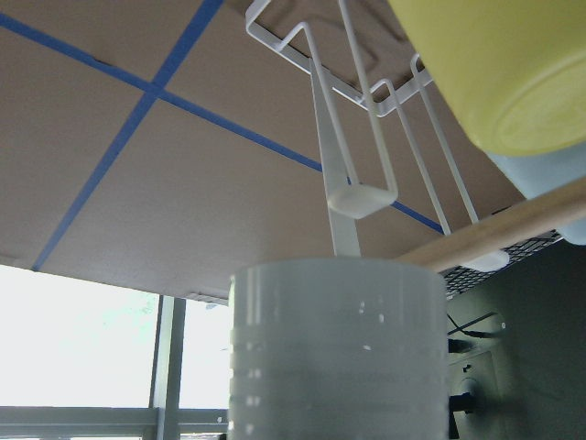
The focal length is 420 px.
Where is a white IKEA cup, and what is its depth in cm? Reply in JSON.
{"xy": [338, 347], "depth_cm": 9.8}
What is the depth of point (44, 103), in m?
0.317
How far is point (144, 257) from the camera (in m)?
0.555
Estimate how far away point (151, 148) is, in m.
0.368
